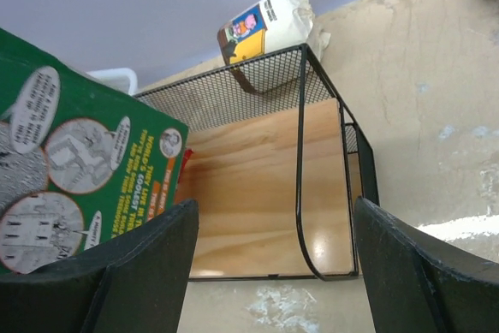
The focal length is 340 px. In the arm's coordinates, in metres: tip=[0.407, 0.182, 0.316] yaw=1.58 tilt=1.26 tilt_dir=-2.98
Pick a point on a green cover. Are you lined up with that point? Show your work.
Green cover: at (88, 157)
Where the gripper would land, going straight down: (386, 257)
Error right in the picture ≈ -0.119 m
Error up in the picture ≈ 0.039 m
Picture right, in the arm's axes = (cos(yaw), sin(yaw)) = (cos(1.58), sin(1.58)) = (-0.009, 1.000)
Picture up, in the arm's axes = (-sin(yaw), cos(yaw)) = (-1.000, -0.009)
Move = error right * picture right + error up * picture up = -0.119 * (-0.009, 1.000) + 0.039 * (-1.000, -0.009) = (-0.038, -0.119) m
Target = tip + move = (0.407, 0.182) + (-0.038, -0.119) = (0.369, 0.063) m
Length of the move = sqrt((-0.038)^2 + (-0.119)^2) = 0.125 m
Lined up (within 0.02 m)? 0.125 >= 0.02, so no
